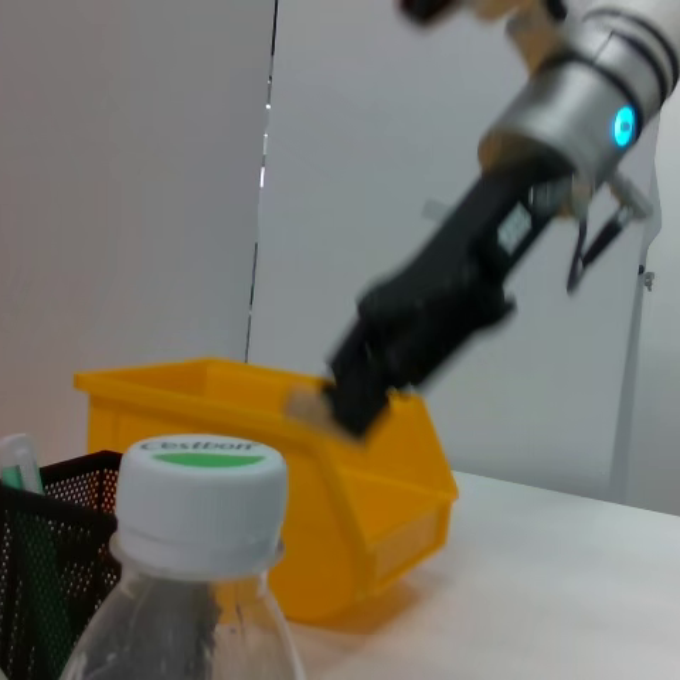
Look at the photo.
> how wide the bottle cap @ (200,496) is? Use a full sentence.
Measured across, the bottle cap @ (200,496) comes to 3.1 cm.
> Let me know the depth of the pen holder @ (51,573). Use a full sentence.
The range from the camera to the pen holder @ (51,573) is 34.5 cm.
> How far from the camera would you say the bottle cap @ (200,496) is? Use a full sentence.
Measured from the camera, the bottle cap @ (200,496) is 15.1 cm away.
